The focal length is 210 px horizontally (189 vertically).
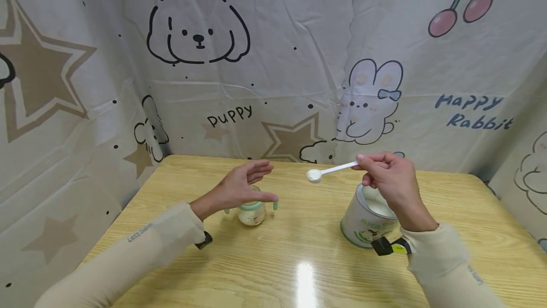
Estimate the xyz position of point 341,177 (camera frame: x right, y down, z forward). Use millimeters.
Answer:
(206, 79, 638)

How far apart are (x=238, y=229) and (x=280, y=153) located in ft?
0.94

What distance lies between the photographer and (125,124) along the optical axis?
1.693 feet

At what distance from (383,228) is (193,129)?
0.58 meters

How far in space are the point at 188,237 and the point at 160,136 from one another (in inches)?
19.62

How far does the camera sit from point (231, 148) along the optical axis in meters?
0.69

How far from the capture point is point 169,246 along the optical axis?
0.31m

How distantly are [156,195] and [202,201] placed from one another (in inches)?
12.33

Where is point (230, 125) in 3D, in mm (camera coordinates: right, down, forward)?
(-131, -97, 629)

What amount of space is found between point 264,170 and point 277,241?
0.19m

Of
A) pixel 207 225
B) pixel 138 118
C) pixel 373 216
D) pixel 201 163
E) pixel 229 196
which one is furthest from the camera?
pixel 201 163

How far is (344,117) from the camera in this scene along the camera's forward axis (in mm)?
582

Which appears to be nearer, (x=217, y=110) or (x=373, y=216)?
(x=373, y=216)

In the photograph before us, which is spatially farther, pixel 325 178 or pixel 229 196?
pixel 325 178

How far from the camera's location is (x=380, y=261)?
44.1cm

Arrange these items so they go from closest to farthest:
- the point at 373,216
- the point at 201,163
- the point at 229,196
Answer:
the point at 229,196, the point at 373,216, the point at 201,163

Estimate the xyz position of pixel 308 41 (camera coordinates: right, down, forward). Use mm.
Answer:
(76, -279, 465)

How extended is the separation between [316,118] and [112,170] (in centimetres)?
53.1

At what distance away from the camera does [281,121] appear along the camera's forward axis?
23.72 inches

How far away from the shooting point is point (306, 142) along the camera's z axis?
0.64 m

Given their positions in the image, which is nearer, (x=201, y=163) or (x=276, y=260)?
(x=276, y=260)

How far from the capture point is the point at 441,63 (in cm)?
46.9

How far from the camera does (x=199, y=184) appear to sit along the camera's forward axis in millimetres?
615
